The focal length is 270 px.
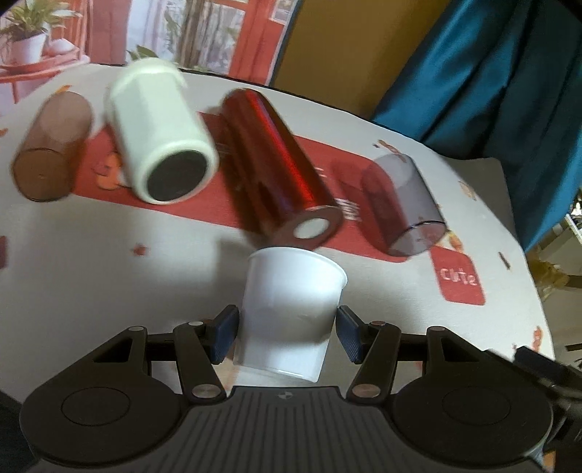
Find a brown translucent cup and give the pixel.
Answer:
(50, 145)

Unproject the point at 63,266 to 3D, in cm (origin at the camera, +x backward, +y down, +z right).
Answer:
(-15.4, 1.5, -16.8)

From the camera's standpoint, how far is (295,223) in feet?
0.630

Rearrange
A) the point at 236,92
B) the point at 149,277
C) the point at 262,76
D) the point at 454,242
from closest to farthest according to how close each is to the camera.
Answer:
1. the point at 149,277
2. the point at 236,92
3. the point at 454,242
4. the point at 262,76

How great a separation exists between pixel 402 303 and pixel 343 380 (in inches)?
3.91

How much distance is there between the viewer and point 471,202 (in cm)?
42.9

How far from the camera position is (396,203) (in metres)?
0.243

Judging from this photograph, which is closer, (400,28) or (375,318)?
(375,318)

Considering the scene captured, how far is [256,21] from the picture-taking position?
0.471m

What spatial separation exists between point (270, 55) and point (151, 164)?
0.571m

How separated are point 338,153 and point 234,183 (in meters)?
0.169

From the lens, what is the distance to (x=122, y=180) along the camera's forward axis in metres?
0.215

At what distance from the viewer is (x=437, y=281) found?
0.269m

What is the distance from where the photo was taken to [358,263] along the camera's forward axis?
24.7 centimetres

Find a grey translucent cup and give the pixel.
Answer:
(400,207)

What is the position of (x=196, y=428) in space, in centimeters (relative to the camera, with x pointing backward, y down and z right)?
(-4.6, 3.8, -1.9)

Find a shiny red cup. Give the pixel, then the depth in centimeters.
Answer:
(280, 170), 20.6 centimeters

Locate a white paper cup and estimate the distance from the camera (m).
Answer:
(288, 309), 0.128 m

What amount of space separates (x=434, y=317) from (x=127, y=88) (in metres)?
0.363

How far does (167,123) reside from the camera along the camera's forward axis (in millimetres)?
169

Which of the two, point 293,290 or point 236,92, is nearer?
point 293,290
